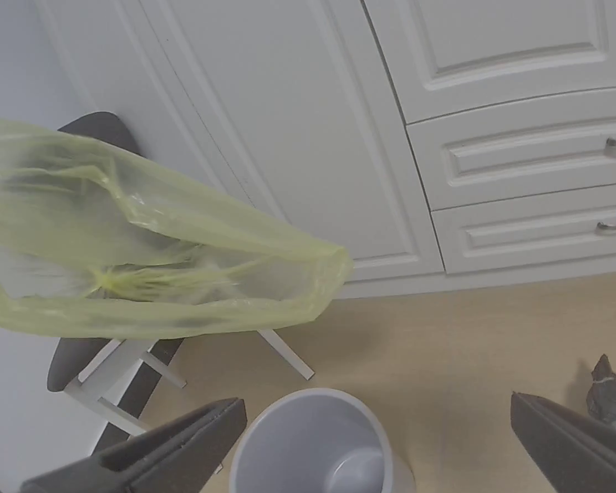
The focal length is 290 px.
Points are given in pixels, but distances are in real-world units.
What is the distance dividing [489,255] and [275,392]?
0.628 metres

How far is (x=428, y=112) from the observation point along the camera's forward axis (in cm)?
42.0

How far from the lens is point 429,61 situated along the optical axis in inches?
14.52

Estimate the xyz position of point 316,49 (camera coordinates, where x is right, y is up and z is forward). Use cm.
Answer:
(0.2, 32.4, 42.4)

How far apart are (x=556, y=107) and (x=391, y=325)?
1.952ft

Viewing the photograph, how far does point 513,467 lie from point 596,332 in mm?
328

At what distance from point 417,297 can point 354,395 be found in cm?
30.4

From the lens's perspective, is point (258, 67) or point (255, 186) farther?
point (255, 186)

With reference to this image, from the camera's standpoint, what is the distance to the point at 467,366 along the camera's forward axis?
50.5 centimetres

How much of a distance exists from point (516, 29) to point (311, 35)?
316 mm

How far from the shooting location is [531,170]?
397 millimetres

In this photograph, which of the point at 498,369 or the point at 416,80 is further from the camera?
the point at 498,369

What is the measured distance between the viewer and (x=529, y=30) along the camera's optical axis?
27.4 cm

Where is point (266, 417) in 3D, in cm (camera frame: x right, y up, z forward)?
(-6.8, -24.7, 38.5)

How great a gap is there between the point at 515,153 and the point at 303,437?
0.598 meters

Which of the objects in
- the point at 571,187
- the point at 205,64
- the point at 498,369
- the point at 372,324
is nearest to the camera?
the point at 571,187

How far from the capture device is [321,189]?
1.995ft

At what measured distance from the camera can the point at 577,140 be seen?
1.061 feet

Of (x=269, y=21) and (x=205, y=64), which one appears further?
(x=205, y=64)

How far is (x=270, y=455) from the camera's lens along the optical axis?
0.386 metres

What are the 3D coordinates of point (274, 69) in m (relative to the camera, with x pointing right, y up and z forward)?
(-0.071, 0.313, 0.473)

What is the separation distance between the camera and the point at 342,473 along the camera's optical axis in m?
0.460

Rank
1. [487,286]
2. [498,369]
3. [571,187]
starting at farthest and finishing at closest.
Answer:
1. [487,286]
2. [498,369]
3. [571,187]
